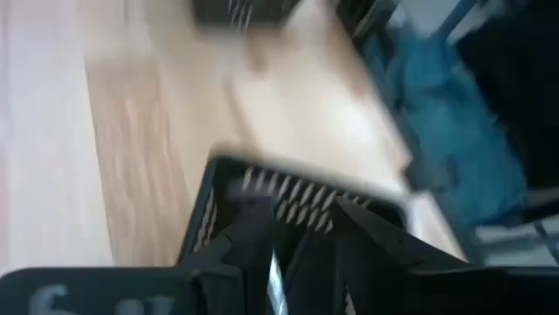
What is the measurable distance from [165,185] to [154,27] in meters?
0.13

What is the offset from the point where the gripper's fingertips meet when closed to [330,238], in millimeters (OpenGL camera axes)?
(22, -33, -77)

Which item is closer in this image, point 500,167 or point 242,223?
point 242,223

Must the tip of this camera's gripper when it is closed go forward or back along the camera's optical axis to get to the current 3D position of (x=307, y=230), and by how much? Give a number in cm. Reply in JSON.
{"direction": "forward", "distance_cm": 7.5}

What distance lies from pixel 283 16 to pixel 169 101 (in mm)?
136

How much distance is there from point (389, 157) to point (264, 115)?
0.11 m

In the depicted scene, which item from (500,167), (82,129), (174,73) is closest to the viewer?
(82,129)

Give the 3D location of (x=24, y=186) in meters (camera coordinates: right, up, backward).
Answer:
(-0.137, -0.014, -0.149)

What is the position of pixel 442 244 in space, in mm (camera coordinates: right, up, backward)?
(124, -65, -216)

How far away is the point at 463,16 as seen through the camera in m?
0.78

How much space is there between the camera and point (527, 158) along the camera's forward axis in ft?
1.83

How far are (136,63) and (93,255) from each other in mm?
130

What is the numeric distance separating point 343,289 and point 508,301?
0.15m

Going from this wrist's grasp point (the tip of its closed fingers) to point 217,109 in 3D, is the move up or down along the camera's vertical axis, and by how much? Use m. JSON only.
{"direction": "up", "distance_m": 0.055}

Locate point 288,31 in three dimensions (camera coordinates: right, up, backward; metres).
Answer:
(0.006, 0.119, -0.259)

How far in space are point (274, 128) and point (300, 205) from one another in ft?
0.22

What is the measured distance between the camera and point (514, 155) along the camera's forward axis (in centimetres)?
55.6

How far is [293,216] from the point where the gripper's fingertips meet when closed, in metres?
0.07

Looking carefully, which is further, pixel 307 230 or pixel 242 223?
pixel 307 230

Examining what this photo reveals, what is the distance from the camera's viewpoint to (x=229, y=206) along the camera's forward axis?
0.17 m

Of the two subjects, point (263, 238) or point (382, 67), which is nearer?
point (263, 238)

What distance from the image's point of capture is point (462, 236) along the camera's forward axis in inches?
8.90

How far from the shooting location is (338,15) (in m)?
0.29

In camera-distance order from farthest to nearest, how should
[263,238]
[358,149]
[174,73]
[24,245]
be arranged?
[358,149] > [174,73] > [24,245] > [263,238]

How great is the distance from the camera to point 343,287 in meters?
0.17

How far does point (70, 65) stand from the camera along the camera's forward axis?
18.4 cm

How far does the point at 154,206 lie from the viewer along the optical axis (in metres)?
0.17
